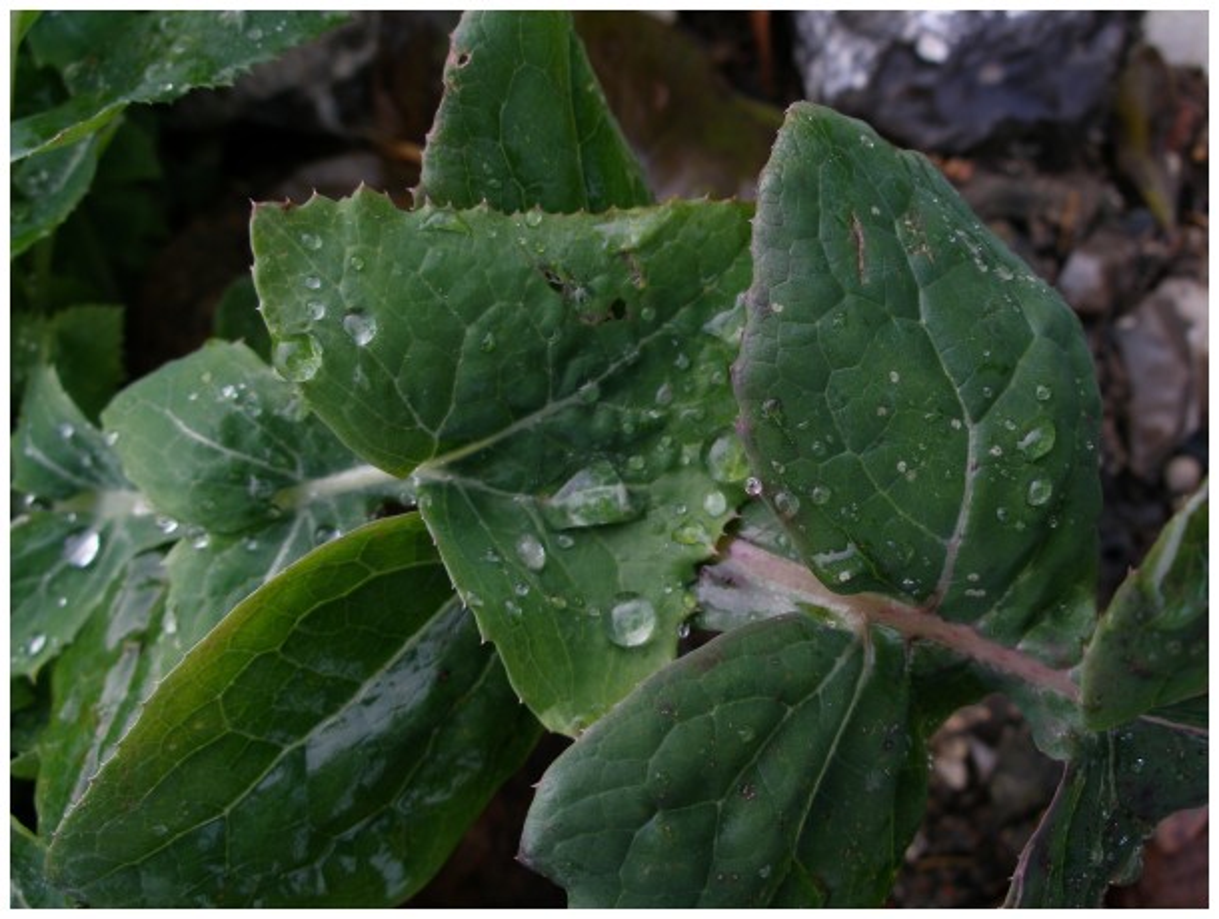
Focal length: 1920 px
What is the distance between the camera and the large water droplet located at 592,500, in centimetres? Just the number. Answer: 23.7
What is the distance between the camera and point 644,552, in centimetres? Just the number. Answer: 23.4
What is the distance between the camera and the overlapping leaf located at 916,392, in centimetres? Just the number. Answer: 21.8
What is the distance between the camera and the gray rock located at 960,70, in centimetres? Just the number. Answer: 34.2
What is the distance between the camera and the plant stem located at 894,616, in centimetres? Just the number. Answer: 23.3
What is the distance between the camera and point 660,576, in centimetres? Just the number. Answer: 23.2
